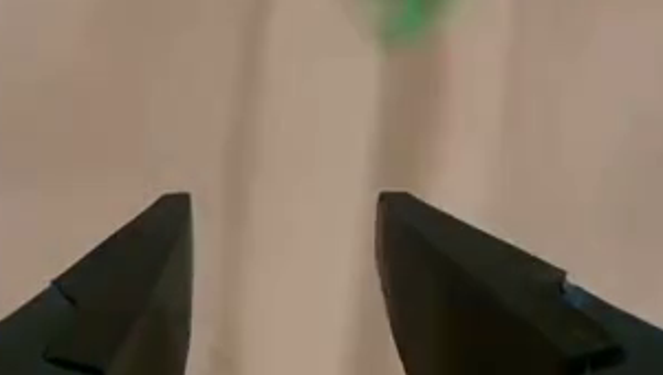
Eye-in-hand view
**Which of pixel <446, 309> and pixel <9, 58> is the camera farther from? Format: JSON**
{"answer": "pixel <9, 58>"}

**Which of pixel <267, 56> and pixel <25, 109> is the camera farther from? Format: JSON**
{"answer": "pixel <267, 56>"}

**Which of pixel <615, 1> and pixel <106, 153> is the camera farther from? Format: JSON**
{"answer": "pixel <615, 1>"}

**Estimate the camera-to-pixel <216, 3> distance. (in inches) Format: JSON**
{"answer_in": 8}

